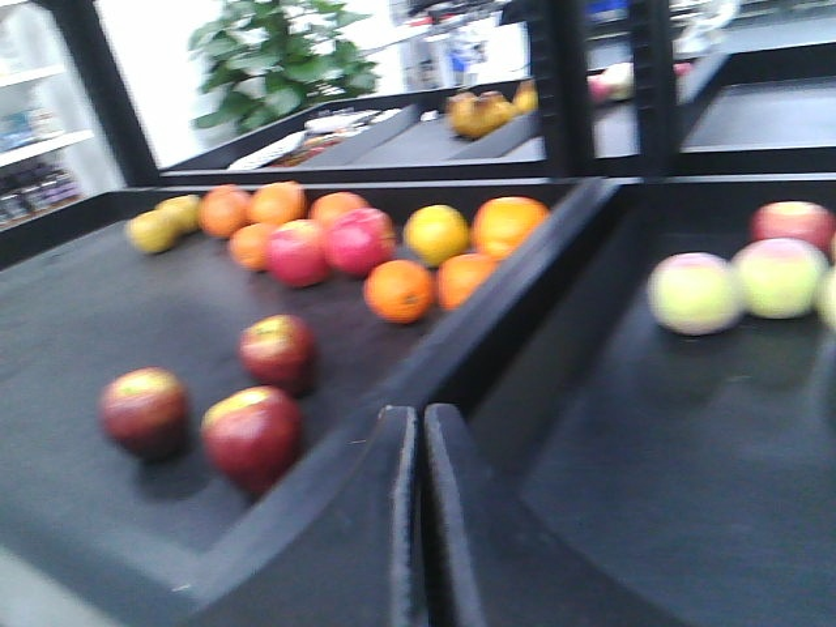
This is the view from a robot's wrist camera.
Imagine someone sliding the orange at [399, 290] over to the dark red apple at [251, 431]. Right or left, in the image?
left
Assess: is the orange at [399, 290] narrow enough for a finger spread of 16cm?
yes
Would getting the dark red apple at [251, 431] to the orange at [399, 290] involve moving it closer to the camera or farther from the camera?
farther
